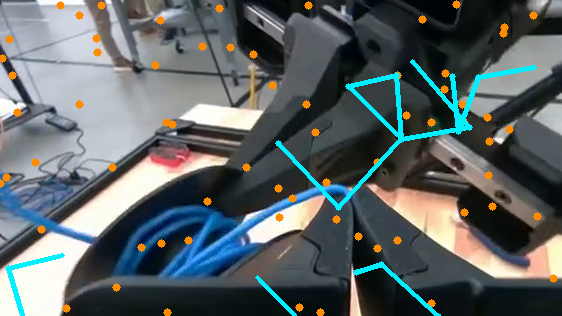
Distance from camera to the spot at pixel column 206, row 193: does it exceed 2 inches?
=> yep
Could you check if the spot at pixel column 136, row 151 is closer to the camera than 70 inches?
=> yep
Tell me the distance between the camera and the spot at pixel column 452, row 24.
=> roughly 5.4 inches
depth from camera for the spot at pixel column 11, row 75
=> roughly 100.2 inches
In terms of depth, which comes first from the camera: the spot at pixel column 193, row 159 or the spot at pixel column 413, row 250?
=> the spot at pixel column 413, row 250
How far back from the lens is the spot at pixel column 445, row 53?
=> roughly 5.8 inches
